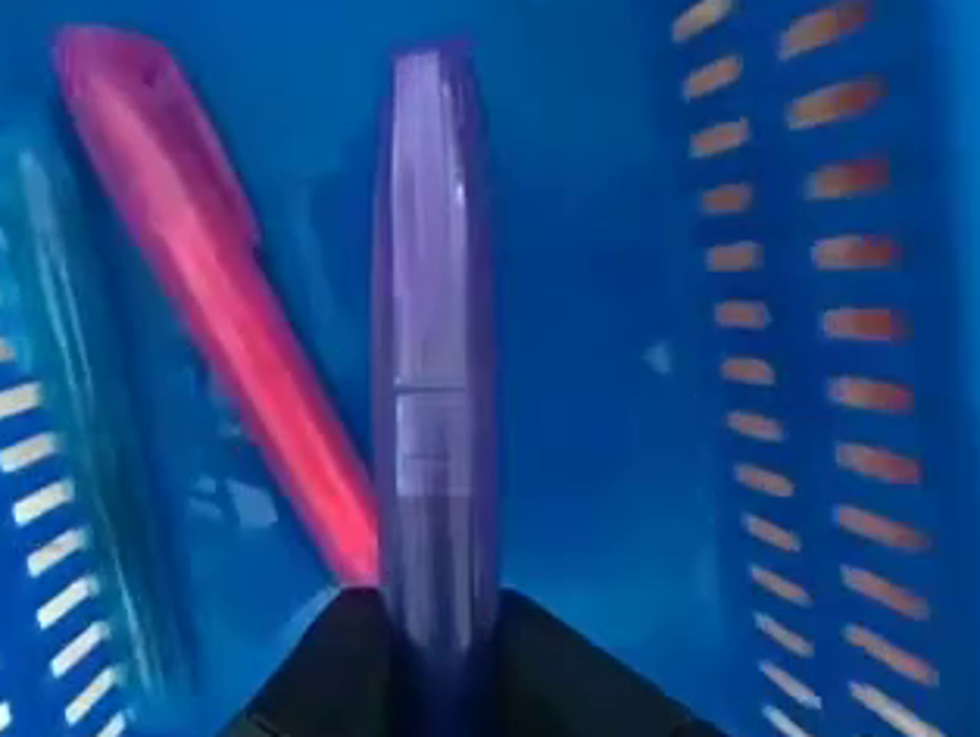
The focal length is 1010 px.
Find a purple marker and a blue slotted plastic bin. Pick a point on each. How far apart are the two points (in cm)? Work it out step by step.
Purple marker: pixel (435, 260), depth ≈ 9.1 cm
Blue slotted plastic bin: pixel (766, 510), depth ≈ 12.9 cm
Offset across the image ≈ 5.2 cm
Depth offset = 12.9 - 9.1 = 3.8 cm
Total distance = √(offset across the image² + depth offset²) = √(5.2² + 3.8²) = 6.4 cm
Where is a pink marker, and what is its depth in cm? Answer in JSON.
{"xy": [135, 110], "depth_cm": 12.9}
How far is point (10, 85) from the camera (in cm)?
13.5
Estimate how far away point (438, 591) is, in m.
0.090
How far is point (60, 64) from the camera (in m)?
0.129
